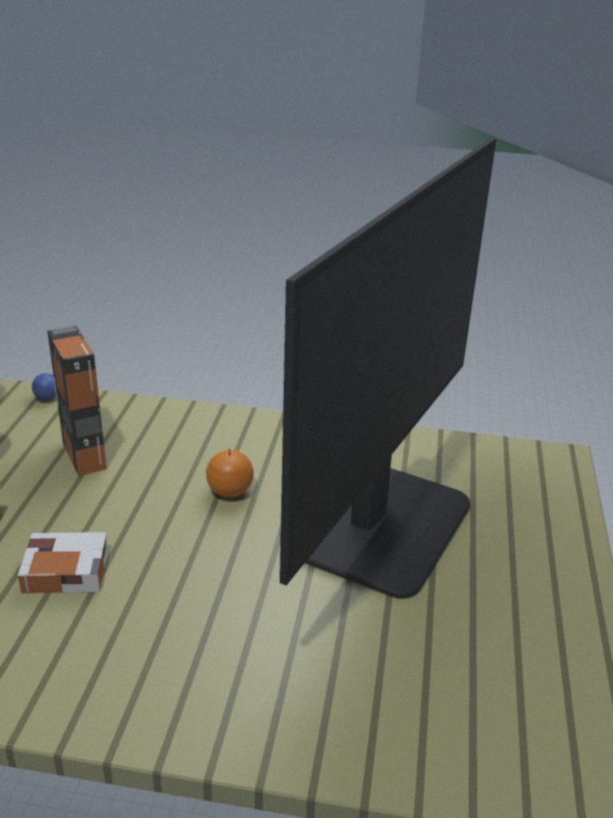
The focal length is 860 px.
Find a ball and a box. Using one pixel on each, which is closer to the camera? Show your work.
Ball: at (44, 387), depth: about 127.9 cm
Box: at (64, 562), depth: about 96.4 cm
Comparison: 96.4 < 127.9
Answer: box
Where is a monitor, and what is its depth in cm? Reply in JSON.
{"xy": [377, 383], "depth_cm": 90.2}
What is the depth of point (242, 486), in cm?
109.5
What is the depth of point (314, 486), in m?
0.820
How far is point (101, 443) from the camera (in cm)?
113.8
